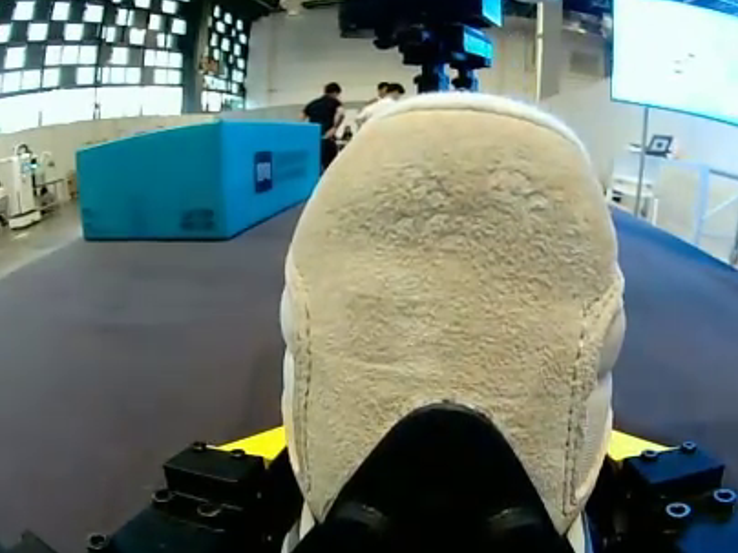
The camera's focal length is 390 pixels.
Seen from the camera, the spot at 583,22 lies at a depth of 414.4 cm.
Of the spot at 474,369 and the spot at 256,367, the one with the larger depth is the spot at 256,367.
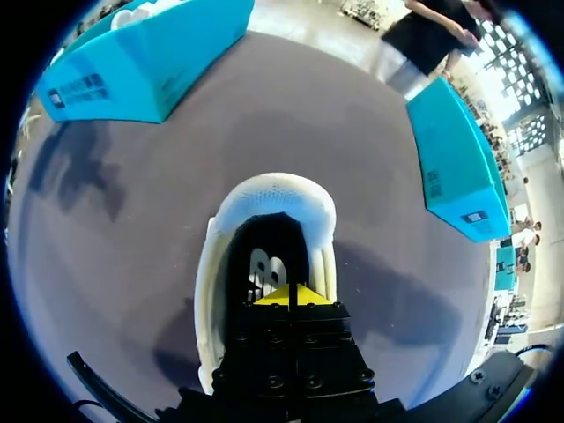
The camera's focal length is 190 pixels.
Seen from the camera, the spot at 157,272 lies at a depth of 13.1 cm.
Of the spot at 145,209 and the spot at 226,97, the one with the larger depth is the spot at 226,97.
